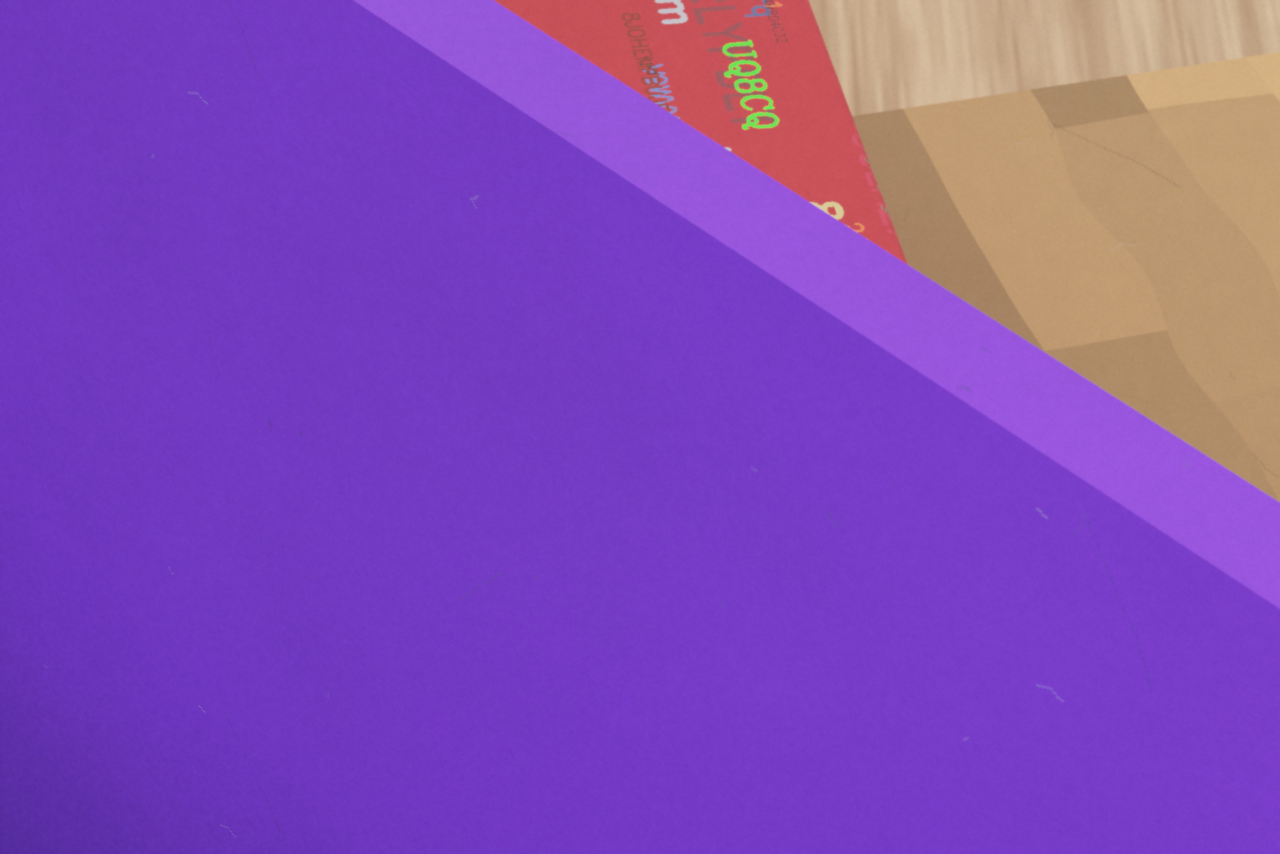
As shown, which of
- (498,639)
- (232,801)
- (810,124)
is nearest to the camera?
(498,639)

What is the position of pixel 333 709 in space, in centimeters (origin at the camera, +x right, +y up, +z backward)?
(-2.5, -2.3, -29.4)

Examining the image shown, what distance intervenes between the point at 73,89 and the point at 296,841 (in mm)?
71

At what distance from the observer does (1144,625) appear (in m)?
0.215

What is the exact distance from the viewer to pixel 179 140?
26.9cm

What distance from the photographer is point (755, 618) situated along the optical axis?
0.800ft

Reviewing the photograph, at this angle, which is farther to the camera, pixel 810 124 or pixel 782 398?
pixel 810 124

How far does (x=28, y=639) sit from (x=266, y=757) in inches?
1.37

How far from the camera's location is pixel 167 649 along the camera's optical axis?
12.23 inches

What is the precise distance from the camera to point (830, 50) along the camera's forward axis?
2.012 feet

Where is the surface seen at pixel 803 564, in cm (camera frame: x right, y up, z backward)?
(1.1, -0.9, -23.7)

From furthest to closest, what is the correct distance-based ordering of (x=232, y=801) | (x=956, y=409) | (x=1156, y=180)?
(x=1156, y=180) > (x=232, y=801) > (x=956, y=409)

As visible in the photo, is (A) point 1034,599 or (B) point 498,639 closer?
(A) point 1034,599

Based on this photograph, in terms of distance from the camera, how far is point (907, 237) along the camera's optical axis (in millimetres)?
576

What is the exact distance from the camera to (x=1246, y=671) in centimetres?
21.0

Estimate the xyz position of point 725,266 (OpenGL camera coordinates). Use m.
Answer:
(0.005, 0.010, -0.228)

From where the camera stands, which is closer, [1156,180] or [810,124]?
[810,124]

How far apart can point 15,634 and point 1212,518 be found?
0.152 m

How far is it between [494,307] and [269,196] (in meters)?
0.024

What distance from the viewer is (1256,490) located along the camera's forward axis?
8.37 inches

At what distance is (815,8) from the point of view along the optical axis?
0.622 m

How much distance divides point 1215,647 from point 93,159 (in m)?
0.108
